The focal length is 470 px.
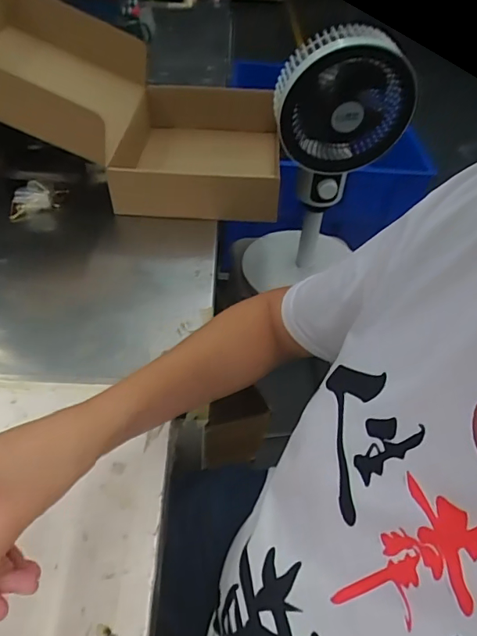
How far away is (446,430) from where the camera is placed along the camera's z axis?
0.822 ft

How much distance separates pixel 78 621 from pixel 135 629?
0.151 feet

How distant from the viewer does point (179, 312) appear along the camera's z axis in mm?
605

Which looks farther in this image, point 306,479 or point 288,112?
point 288,112

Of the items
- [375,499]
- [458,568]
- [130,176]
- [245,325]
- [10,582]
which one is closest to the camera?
[458,568]

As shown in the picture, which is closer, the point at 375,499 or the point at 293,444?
the point at 375,499

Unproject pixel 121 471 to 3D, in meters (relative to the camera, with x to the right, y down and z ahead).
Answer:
(-0.114, 0.150, 0.461)

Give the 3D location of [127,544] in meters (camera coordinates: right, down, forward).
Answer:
(-0.098, 0.201, 0.418)

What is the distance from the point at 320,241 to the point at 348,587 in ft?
2.910

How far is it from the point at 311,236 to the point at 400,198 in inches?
18.04

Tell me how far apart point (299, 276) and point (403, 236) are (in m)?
0.750

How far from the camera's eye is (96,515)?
0.433m

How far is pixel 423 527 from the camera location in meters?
0.248

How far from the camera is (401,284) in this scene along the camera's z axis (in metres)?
0.311

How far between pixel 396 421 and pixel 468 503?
0.192 feet

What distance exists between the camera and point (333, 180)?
0.853 m

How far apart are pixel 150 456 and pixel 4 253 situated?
1.669 feet

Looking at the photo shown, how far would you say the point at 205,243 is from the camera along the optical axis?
818mm

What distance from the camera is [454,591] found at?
0.220 meters

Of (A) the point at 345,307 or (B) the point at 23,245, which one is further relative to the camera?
(B) the point at 23,245

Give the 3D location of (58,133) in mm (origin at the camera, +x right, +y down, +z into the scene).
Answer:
(-238, -243, 622)

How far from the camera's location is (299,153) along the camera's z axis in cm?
79.1

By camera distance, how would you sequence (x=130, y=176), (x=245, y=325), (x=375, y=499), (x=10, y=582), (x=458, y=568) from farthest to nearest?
(x=130, y=176) > (x=245, y=325) > (x=10, y=582) > (x=375, y=499) > (x=458, y=568)
